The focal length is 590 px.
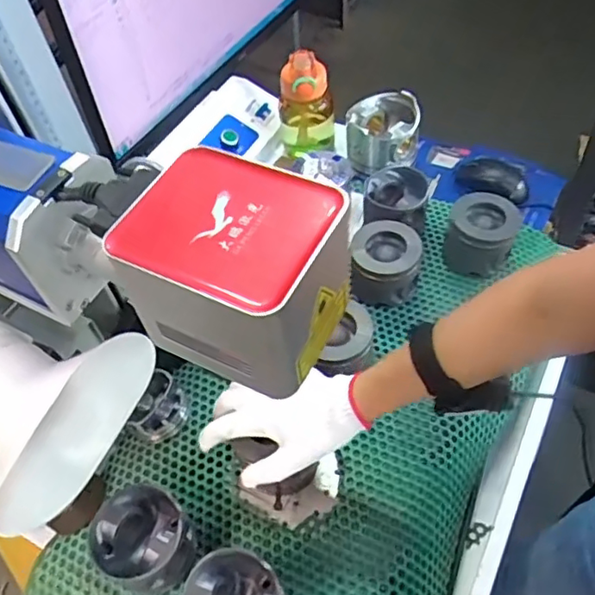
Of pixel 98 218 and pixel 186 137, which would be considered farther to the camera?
pixel 186 137

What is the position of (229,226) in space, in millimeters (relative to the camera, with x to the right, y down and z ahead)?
(-39, -41, 341)

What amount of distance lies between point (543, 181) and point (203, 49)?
822 mm

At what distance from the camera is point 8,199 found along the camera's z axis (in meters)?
0.40

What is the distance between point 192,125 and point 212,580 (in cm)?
85.6

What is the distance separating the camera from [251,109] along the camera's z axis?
3.405 ft

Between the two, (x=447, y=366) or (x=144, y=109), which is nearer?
(x=447, y=366)

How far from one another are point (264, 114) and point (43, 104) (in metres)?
0.56

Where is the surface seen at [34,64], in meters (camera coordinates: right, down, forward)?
(-0.230, -0.203, 0.515)

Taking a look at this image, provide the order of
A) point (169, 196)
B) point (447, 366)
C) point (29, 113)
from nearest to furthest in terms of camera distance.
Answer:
point (169, 196) < point (447, 366) < point (29, 113)

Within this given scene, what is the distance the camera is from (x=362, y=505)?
2.077 feet

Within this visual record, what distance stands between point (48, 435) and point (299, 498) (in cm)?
28.2

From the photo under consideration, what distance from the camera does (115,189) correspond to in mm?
383

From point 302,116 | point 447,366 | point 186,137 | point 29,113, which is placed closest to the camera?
point 447,366

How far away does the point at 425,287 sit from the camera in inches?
31.77

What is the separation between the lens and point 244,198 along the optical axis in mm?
352

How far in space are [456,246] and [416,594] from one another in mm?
421

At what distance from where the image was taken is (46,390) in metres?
0.47

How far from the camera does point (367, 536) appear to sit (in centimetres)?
61.5

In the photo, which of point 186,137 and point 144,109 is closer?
point 144,109

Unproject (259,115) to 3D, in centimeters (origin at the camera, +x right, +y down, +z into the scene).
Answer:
(-6.8, -32.2, 105.0)

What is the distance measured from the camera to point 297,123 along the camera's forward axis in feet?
3.31

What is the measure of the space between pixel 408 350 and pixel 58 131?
39.0 centimetres
